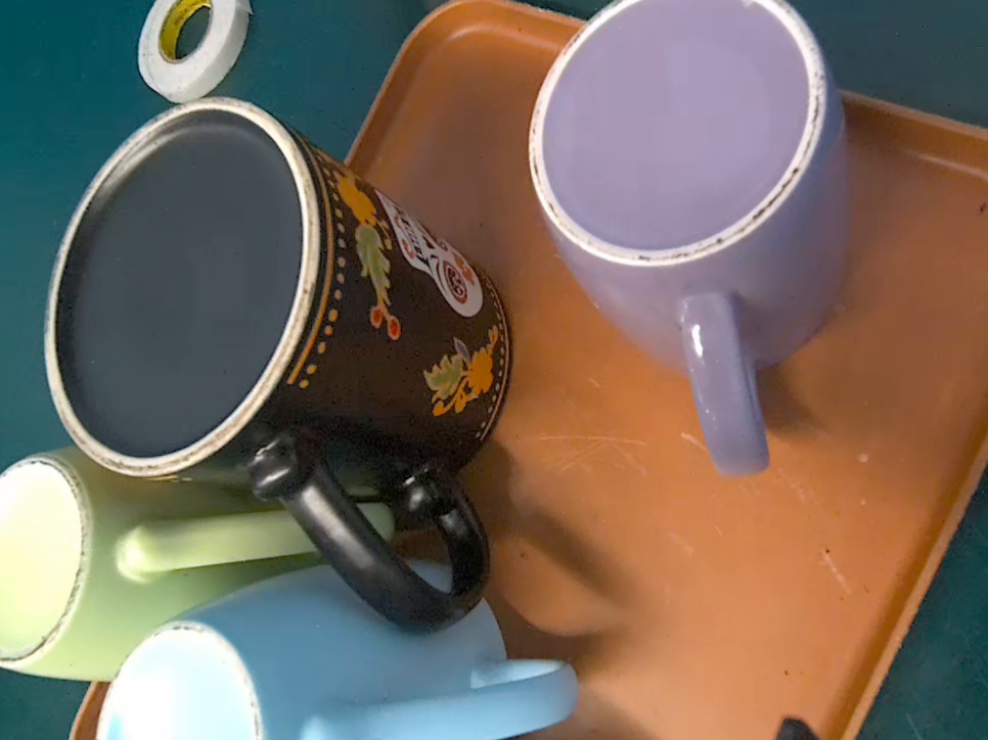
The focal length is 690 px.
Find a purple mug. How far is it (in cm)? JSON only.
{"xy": [686, 149], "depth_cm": 16.6}
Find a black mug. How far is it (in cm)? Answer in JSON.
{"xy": [277, 341], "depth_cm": 17.4}
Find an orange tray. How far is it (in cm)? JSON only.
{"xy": [720, 597], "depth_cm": 22.7}
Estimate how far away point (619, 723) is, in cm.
23.2
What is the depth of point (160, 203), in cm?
19.8
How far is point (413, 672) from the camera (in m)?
0.198
